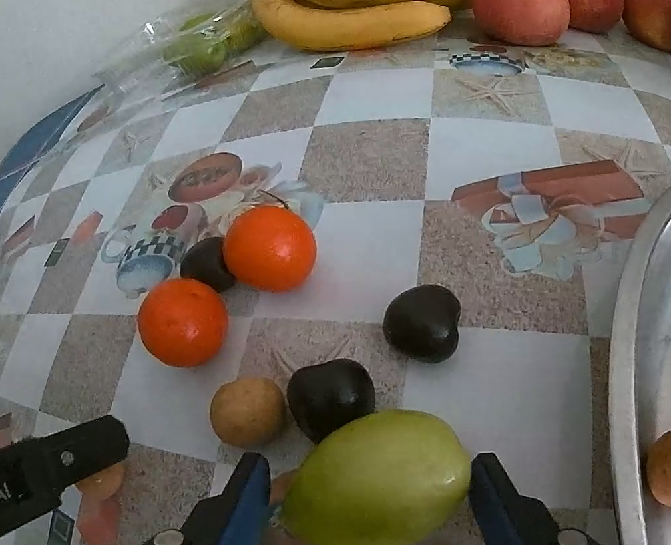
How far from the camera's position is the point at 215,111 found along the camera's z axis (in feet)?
0.92

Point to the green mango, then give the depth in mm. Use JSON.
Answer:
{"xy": [378, 482], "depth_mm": 86}

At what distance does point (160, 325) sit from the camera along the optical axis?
0.459 feet

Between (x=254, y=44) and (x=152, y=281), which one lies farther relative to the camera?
(x=254, y=44)

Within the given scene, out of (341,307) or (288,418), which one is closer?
(288,418)

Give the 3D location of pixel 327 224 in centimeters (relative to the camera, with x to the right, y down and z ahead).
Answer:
(-0.4, -2.2, 18.4)

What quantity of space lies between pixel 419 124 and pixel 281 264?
116 millimetres

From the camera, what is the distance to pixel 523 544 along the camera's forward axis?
0.196 ft

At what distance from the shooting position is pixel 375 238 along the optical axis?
0.565 ft

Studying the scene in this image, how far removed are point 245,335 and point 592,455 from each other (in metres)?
0.14

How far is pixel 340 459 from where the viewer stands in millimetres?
91

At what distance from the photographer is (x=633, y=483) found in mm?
69

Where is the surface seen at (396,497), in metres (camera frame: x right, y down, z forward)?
(0.014, 0.052, 0.084)

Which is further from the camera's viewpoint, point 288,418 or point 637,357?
point 288,418

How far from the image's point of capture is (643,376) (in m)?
0.10

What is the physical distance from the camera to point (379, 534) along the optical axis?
8.4cm

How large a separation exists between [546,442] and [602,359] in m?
0.04

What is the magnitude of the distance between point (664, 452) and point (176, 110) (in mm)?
372
